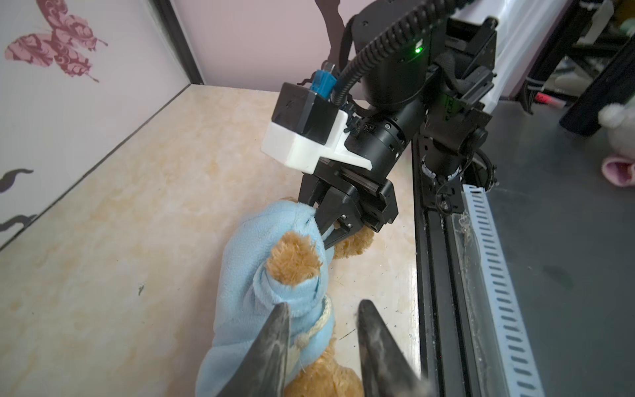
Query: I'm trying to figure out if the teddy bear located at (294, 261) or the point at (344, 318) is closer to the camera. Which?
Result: Should be the teddy bear located at (294, 261).
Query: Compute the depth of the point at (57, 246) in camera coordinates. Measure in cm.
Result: Approximately 39.0 cm.
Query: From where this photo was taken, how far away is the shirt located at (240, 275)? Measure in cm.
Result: It's 16.3 cm away.
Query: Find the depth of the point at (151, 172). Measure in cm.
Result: 49.6 cm or so.
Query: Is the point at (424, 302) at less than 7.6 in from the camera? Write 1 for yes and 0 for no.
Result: 0
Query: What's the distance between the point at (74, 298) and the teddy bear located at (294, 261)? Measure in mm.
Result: My estimate is 425 mm.
